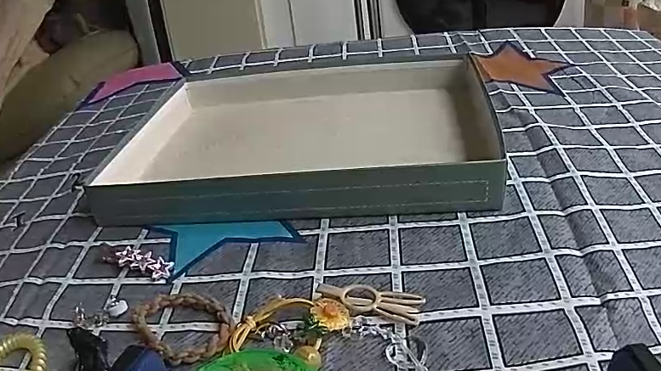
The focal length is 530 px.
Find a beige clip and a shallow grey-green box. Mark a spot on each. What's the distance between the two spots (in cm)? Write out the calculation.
Beige clip: at (362, 298), depth ≈ 27.2 cm
Shallow grey-green box: at (386, 137), depth ≈ 41.5 cm
Difference across the image ≈ 10.3 cm
Depth difference = 41.5 - 27.2 = 14.3 cm
Distance = √(difference across the image² + depth difference²) = √(10.3² + 14.3²) = 17.6 cm
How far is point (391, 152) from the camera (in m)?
0.396
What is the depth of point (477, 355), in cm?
23.3
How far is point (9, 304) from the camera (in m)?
0.281
